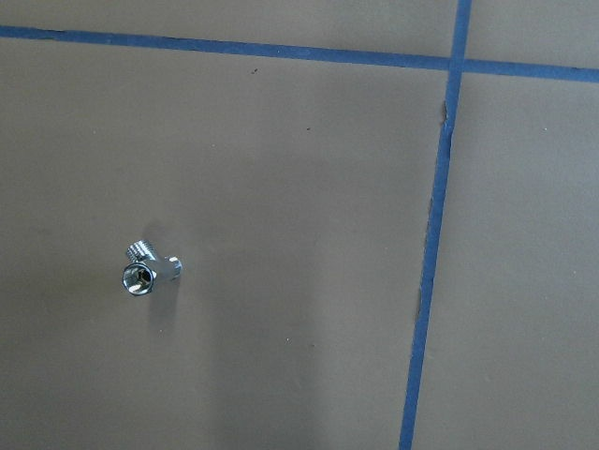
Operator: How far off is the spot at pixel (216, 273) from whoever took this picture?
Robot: 36.8 cm.
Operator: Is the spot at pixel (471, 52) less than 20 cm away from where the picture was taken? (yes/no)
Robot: No.
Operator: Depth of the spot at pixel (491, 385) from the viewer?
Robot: 34.9 cm.
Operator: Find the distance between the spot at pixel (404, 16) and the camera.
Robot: 34.2 cm.
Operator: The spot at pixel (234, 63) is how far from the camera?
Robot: 35.8 cm.
